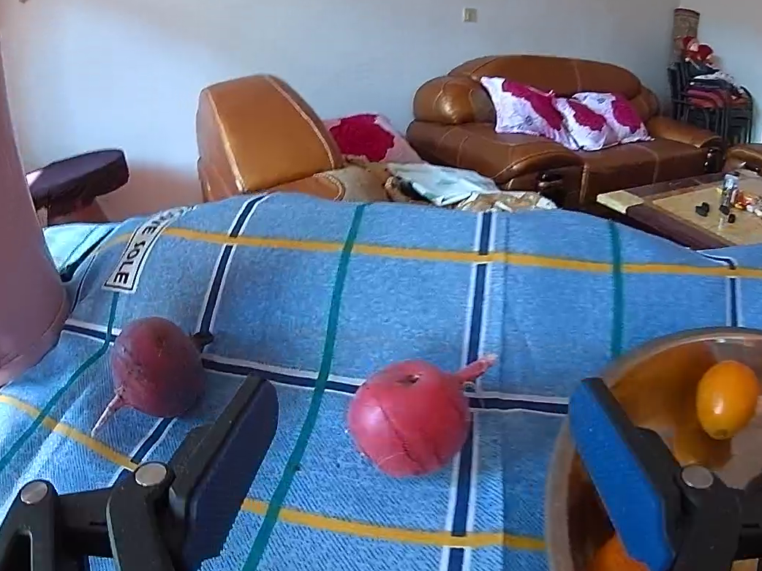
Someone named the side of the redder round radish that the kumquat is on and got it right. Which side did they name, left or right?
right
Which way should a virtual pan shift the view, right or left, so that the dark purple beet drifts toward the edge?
right
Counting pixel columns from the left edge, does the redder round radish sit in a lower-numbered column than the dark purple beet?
no
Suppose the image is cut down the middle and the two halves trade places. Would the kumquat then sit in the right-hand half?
no
